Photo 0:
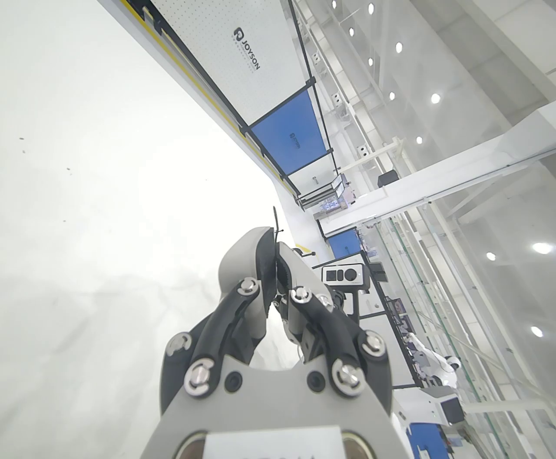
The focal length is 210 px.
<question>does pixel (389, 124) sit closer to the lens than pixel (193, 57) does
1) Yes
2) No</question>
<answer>2</answer>
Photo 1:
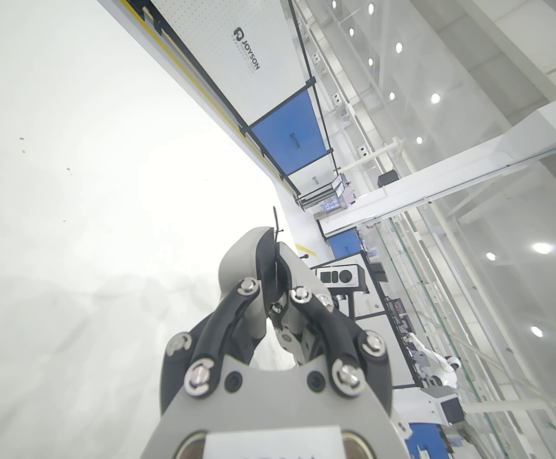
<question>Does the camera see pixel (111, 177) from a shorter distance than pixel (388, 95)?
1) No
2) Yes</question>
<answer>2</answer>
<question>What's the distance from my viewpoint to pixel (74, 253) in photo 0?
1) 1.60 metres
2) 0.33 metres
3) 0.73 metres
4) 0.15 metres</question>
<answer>4</answer>
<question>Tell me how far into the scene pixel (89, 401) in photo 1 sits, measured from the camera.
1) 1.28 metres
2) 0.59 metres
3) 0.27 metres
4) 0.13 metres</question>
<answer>4</answer>
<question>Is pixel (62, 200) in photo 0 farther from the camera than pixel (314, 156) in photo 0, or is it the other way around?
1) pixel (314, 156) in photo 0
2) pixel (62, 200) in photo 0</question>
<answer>1</answer>
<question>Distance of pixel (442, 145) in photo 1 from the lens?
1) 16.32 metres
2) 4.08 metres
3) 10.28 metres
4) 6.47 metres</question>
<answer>2</answer>
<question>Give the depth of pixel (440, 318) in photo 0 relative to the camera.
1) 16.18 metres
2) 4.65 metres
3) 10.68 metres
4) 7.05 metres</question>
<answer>2</answer>
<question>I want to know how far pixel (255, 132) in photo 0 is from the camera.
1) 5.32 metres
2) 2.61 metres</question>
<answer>2</answer>
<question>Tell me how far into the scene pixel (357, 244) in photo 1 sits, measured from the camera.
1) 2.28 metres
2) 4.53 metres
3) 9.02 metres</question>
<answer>2</answer>
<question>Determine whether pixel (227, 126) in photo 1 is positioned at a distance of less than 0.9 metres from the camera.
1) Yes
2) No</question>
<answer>2</answer>
